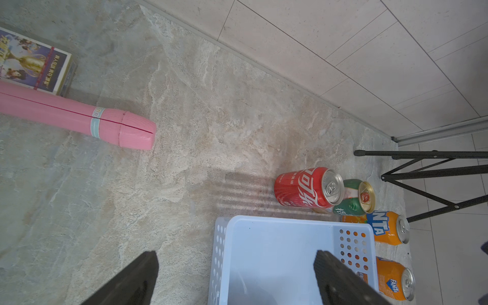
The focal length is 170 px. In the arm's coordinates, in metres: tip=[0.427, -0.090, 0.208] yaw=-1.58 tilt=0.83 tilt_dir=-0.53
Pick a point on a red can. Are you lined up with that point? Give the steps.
Red can: at (312, 187)
Going straight down, the gripper lands at: (177, 222)
Gap right in the image ≈ 0.179 m
Gap up in the image ≈ 0.047 m
Image right, in the arm's axes = (cos(yaw), sin(yaw)) = (cos(-1.58), sin(-1.58)) = (-0.009, -1.000)
Image up, in the arm's axes = (-sin(yaw), cos(yaw)) = (1.000, -0.009)
Move = gap right × image right + gap up × image up = 0.179 × (-0.009, -1.000) + 0.047 × (1.000, -0.009) = (0.045, -0.179) m
Target = tip + move = (0.427, -0.090) + (0.045, -0.179) = (0.472, -0.269) m
Distance to move = √(0.045² + (-0.179)²) = 0.185 m
Lined up (within 0.02 m)? 0.185 ≥ 0.02, so no
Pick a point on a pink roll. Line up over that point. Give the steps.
Pink roll: at (122, 128)
Going straight down, the gripper lands at: (177, 222)
Gap right in the image ≈ -0.080 m
Gap up in the image ≈ 0.111 m
Image right, in the arm's axes = (cos(yaw), sin(yaw)) = (cos(-1.58), sin(-1.58)) = (-0.009, -1.000)
Image up, in the arm's axes = (-sin(yaw), cos(yaw)) = (1.000, -0.009)
Move = gap right × image right + gap up × image up = -0.080 × (-0.009, -1.000) + 0.111 × (1.000, -0.009) = (0.112, 0.079) m
Target = tip + move = (0.427, -0.090) + (0.112, 0.079) = (0.539, -0.011) m
Distance to move = √(0.112² + 0.079²) = 0.137 m
Lined up to begin with (within 0.02 m)? 0.137 ≥ 0.02, so no
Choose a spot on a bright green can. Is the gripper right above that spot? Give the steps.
Bright green can: at (356, 204)
Going straight down, the gripper lands at: (177, 222)
Gap right in the image ≈ 0.275 m
Gap up in the image ≈ 0.022 m
Image right, in the arm's axes = (cos(yaw), sin(yaw)) = (cos(-1.58), sin(-1.58)) = (-0.009, -1.000)
Image up, in the arm's axes = (-sin(yaw), cos(yaw)) = (1.000, -0.009)
Move = gap right × image right + gap up × image up = 0.275 × (-0.009, -1.000) + 0.022 × (1.000, -0.009) = (0.020, -0.275) m
Target = tip + move = (0.427, -0.090) + (0.020, -0.275) = (0.447, -0.365) m
Distance to move = √(0.020² + (-0.275)²) = 0.276 m
Lined up (within 0.02 m)? 0.276 ≥ 0.02, so no
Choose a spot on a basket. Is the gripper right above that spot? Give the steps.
Basket: at (265, 249)
Going straight down, the gripper lands at: (177, 222)
Gap right in the image ≈ 0.157 m
Gap up in the image ≈ -0.052 m
Image right, in the arm's axes = (cos(yaw), sin(yaw)) = (cos(-1.58), sin(-1.58)) = (-0.009, -1.000)
Image up, in the arm's axes = (-sin(yaw), cos(yaw)) = (1.000, -0.009)
Move = gap right × image right + gap up × image up = 0.157 × (-0.009, -1.000) + (-0.052) × (1.000, -0.009) = (-0.053, -0.157) m
Target = tip + move = (0.427, -0.090) + (-0.053, -0.157) = (0.374, -0.247) m
Distance to move = √((-0.053)² + (-0.157)²) = 0.166 m
Lined up (within 0.02 m)? 0.166 ≥ 0.02, so no
